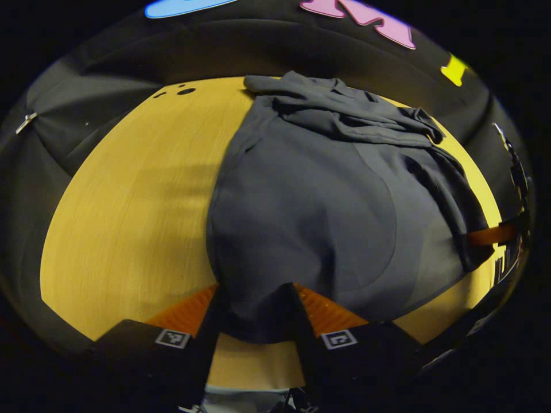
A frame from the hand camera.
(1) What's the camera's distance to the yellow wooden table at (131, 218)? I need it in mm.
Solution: 163mm or so.
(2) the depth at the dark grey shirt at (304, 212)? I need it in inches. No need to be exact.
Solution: I'd estimate 7in.
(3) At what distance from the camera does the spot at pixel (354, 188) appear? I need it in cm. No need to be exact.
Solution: The spot at pixel (354, 188) sits about 20cm away.
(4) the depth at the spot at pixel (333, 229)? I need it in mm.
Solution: About 162mm.
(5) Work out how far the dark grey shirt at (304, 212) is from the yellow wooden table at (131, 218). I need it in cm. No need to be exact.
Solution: Close to 19cm.
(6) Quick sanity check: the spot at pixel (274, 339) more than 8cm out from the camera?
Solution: Yep
